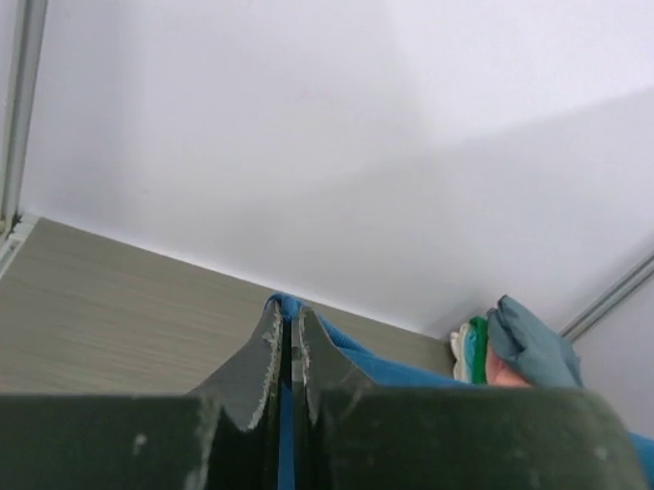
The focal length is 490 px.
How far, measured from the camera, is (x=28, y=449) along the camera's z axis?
0.099 ft

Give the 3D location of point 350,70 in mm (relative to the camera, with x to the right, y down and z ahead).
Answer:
(35, -264, 747)

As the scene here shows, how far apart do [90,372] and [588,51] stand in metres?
0.87

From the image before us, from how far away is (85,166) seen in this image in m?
0.80

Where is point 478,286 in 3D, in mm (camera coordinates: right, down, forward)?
(320, 87, 1046)

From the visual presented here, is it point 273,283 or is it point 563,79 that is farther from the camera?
point 273,283

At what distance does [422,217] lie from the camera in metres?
0.93

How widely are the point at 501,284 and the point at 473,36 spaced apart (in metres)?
0.53

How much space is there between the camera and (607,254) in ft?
3.37

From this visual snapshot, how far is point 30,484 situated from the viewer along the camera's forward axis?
2.9cm

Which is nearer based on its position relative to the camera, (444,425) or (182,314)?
(444,425)

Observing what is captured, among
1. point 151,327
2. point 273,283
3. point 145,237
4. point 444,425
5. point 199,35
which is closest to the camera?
point 444,425

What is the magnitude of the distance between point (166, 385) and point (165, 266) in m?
0.25

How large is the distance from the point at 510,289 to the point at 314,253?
436 millimetres

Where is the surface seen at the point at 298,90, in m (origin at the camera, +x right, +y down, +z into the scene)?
(-0.045, -0.238, 0.758)

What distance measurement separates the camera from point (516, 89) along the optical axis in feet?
2.59

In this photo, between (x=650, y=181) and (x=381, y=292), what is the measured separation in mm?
538

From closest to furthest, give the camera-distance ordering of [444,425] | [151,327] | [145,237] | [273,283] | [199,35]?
1. [444,425]
2. [199,35]
3. [151,327]
4. [145,237]
5. [273,283]

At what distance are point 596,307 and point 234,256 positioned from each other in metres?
0.80

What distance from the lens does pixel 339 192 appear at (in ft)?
2.88

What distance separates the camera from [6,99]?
67.8 centimetres

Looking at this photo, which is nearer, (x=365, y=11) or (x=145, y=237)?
(x=365, y=11)

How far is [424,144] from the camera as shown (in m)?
0.83
